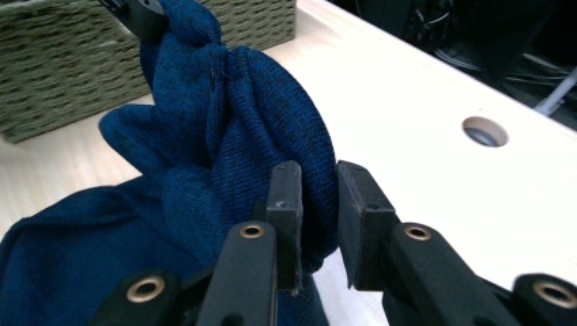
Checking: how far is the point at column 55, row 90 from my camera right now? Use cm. 29.8 cm
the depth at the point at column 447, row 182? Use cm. 29.0 cm
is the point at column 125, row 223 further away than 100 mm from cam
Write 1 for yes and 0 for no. 1
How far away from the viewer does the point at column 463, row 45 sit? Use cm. 176.5 cm
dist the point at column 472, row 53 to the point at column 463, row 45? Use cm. 13.1 cm
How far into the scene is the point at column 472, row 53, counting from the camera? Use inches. 65.6 in
